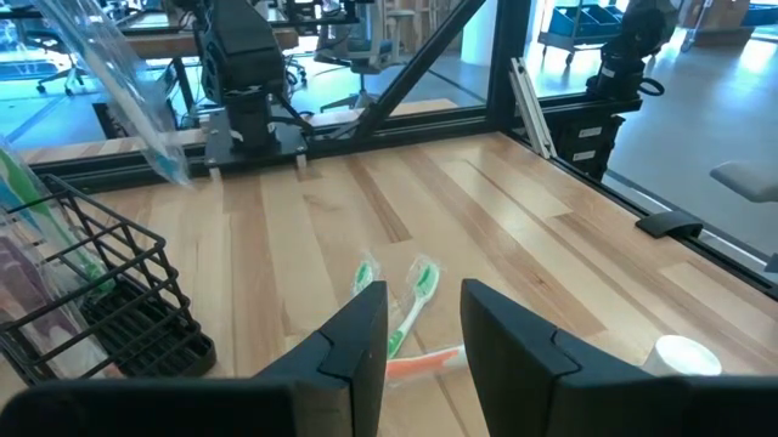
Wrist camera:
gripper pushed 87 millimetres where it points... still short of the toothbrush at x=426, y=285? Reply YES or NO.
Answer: YES
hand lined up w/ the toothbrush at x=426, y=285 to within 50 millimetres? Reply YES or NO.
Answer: NO
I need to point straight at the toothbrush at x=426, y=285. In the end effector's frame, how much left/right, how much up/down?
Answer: 17 millimetres to the right; 103 millimetres down
